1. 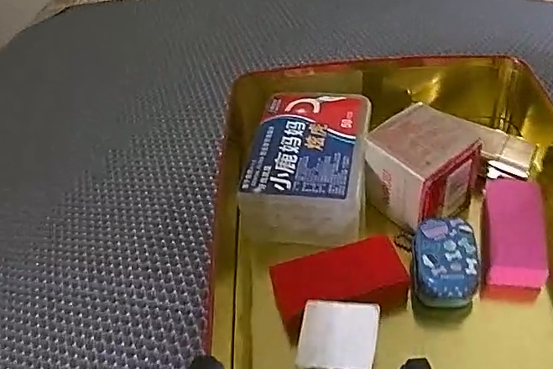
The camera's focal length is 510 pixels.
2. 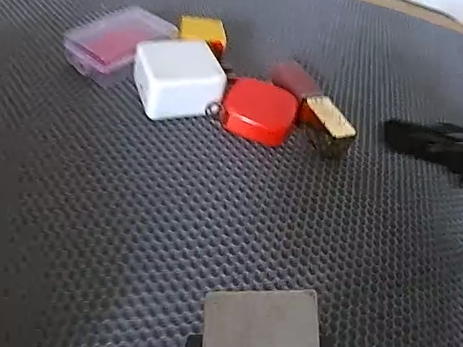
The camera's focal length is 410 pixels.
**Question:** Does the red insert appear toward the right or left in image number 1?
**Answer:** right

